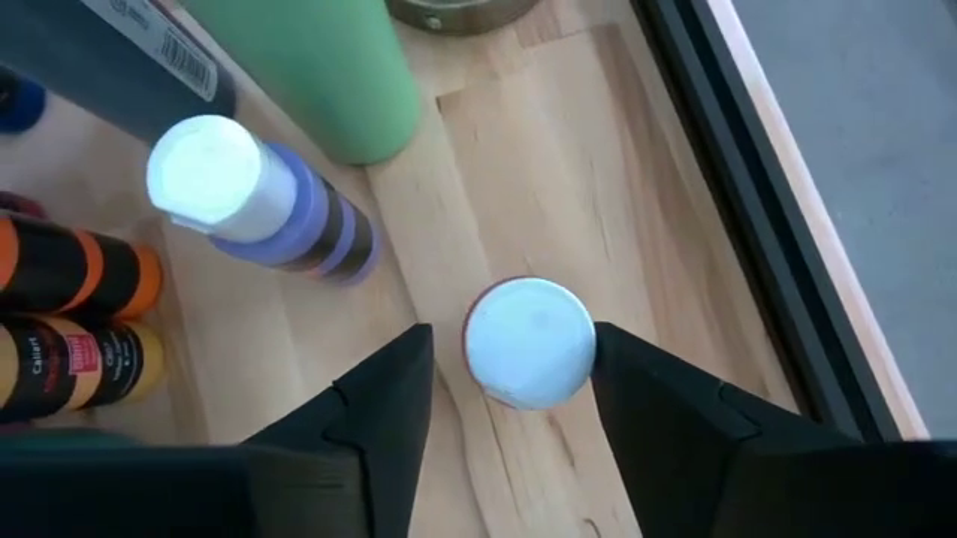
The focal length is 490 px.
fingertip plane to the green bottle at (317, 50): 1.8 inches
claw alignment to the green bottle at (317, 50): 2.1 inches left and 2.5 inches up
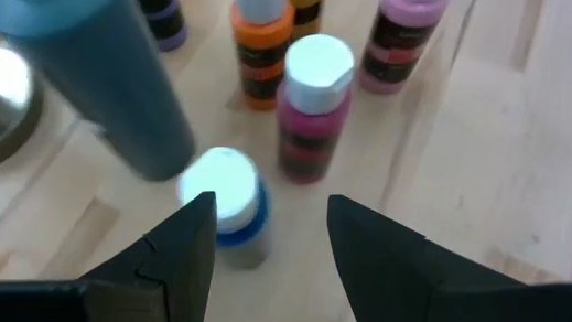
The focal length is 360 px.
fingertip plane to the blue-labelled bottle at (62, 9): 0.9 inches
claw alignment to the blue-labelled bottle at (62, 9): 2.6 inches left and 2.3 inches up
